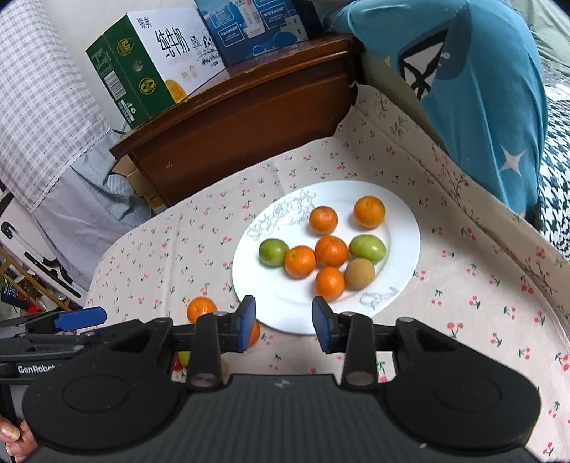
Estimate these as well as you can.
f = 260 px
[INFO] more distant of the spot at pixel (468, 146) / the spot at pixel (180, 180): The spot at pixel (180, 180).
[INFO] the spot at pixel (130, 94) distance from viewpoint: 0.35m.
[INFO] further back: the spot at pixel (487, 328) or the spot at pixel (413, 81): The spot at pixel (413, 81).
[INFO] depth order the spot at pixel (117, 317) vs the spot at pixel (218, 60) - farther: The spot at pixel (218, 60).
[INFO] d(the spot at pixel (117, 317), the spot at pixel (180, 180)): 0.29m.
